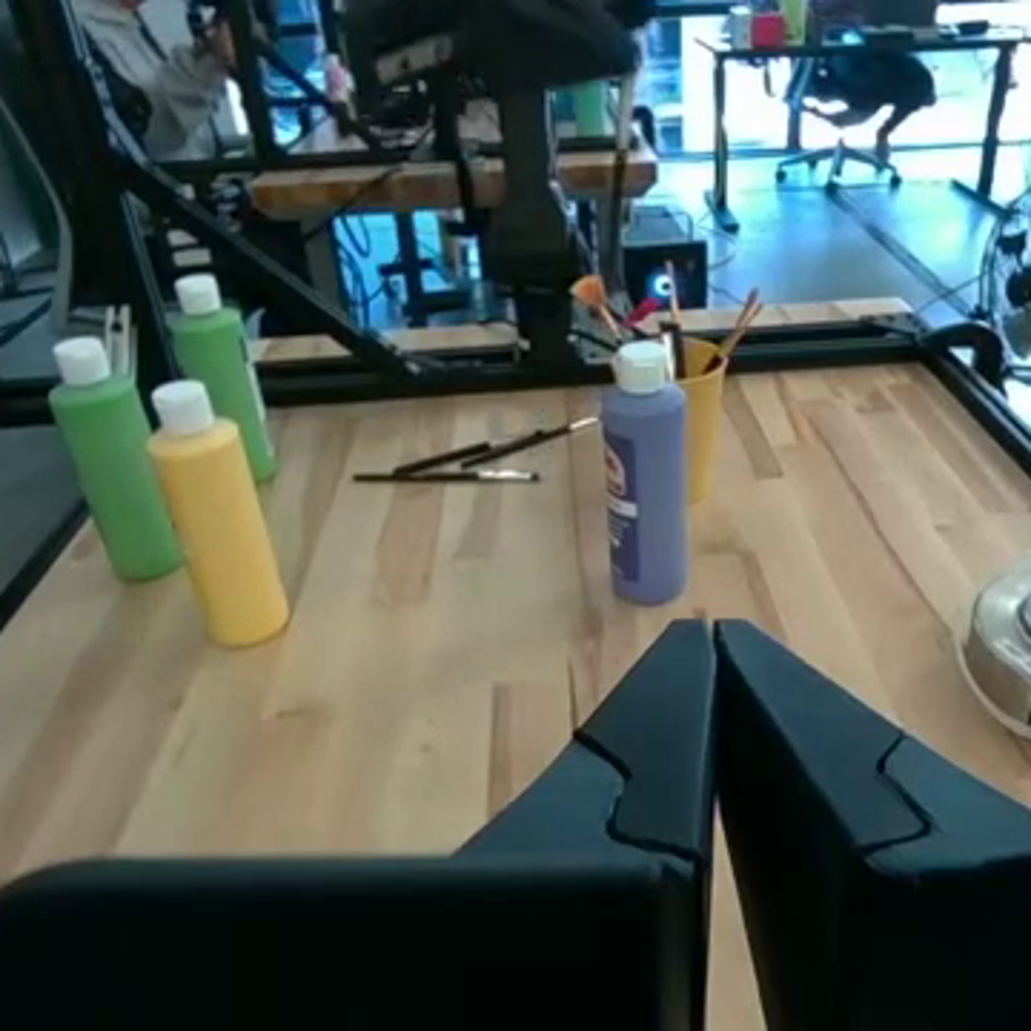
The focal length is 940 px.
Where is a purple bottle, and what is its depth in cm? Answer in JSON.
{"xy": [645, 471], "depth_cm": 54.6}
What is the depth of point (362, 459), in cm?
77.7
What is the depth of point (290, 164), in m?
1.652
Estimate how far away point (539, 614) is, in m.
0.588
